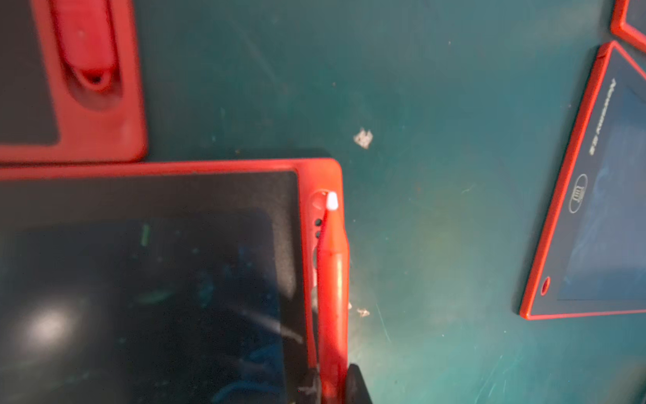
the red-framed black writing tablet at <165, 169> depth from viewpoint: 68mm
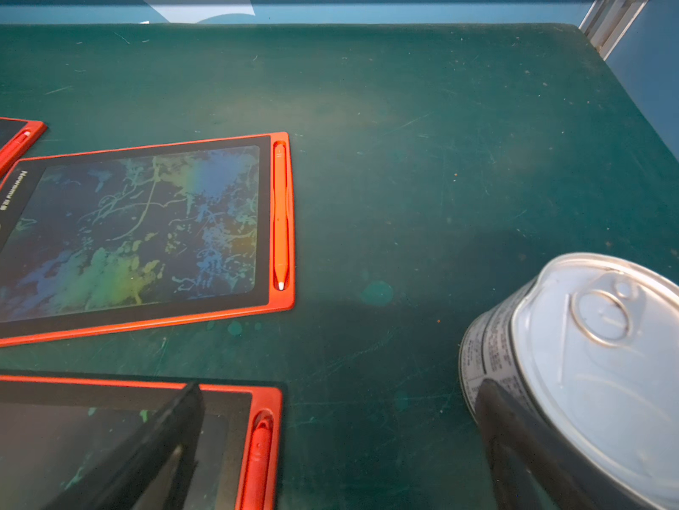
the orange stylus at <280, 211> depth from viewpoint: 206mm
